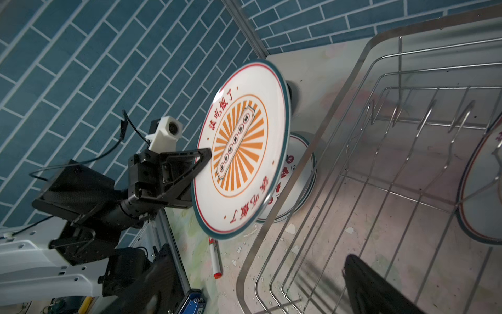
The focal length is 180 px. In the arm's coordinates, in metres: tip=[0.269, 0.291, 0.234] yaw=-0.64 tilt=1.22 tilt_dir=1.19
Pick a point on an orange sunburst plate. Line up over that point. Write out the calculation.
Orange sunburst plate: at (242, 146)
Where the gripper would land: (350, 293)
Gap right in the image: about -0.026 m
Gap up in the image: about 0.108 m
Image right, in the arm's axes = (cos(yaw), sin(yaw)) = (cos(-0.64), sin(-0.64)) = (0.802, -0.597)
Image up, in the arm's axes = (-sin(yaw), cos(yaw)) = (0.597, 0.802)
Move = gap right * image right + gap up * image up = -0.026 * (0.802, -0.597) + 0.108 * (0.597, 0.802) = (0.044, 0.102) m
Target = tip + move = (0.269, 0.291) + (0.044, 0.102) = (0.313, 0.393) m
Length of the move = sqrt(0.044^2 + 0.102^2) = 0.111 m
Lined up before the move (within 0.02 m)? 0.111 >= 0.02, so no
